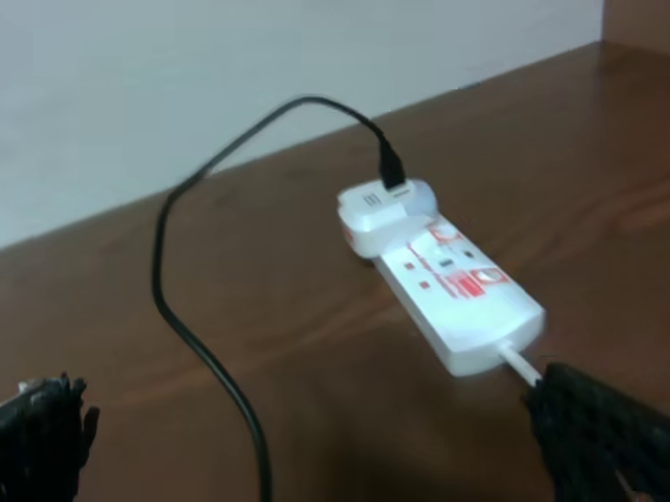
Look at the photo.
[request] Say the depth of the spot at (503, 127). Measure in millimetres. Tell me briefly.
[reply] The distance between the lens and the spot at (503, 127) is 504 millimetres.
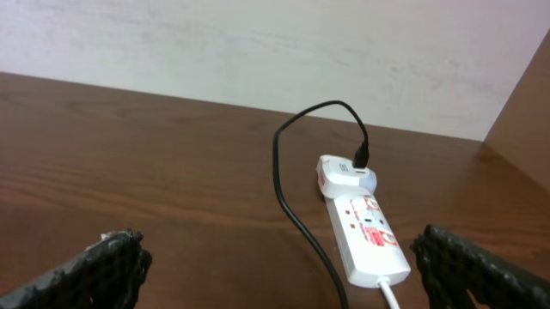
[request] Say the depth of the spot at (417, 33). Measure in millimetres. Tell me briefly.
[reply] The distance between the lens and the spot at (417, 33) is 543 millimetres.
